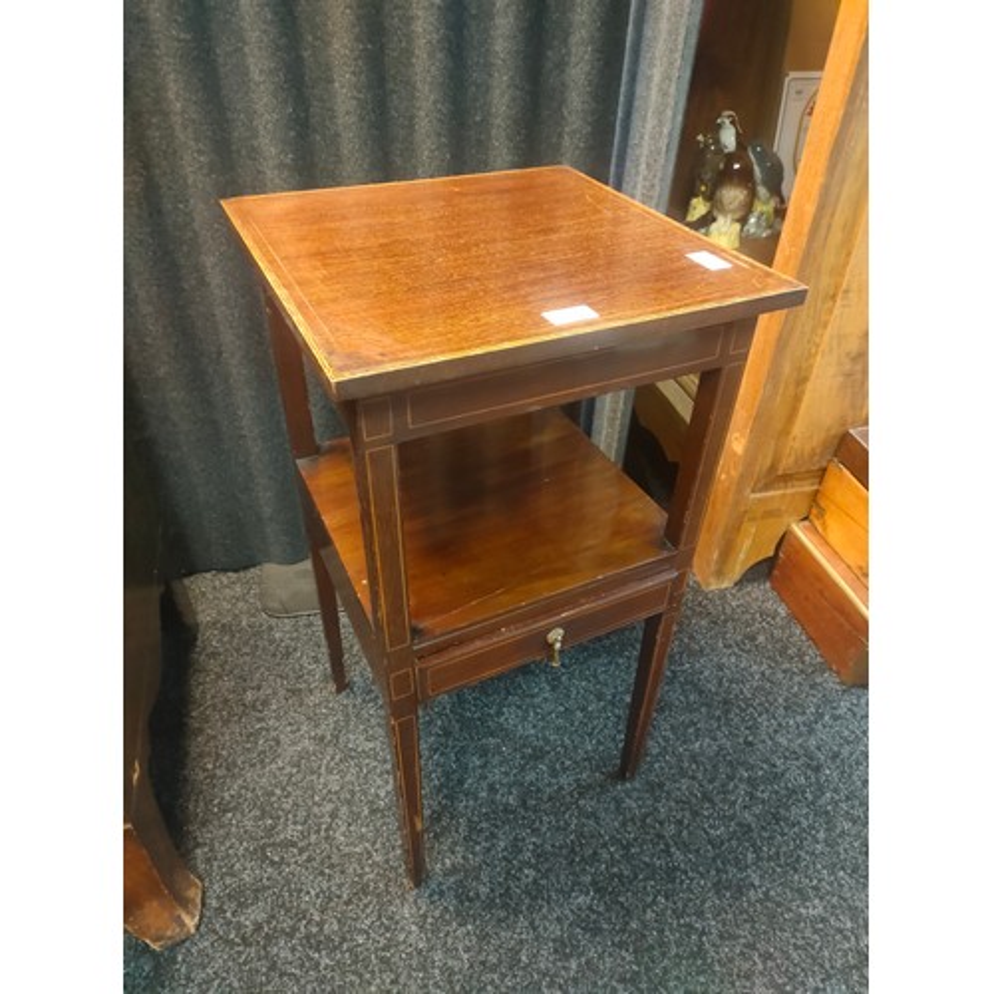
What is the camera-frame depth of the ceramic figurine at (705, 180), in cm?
125.4
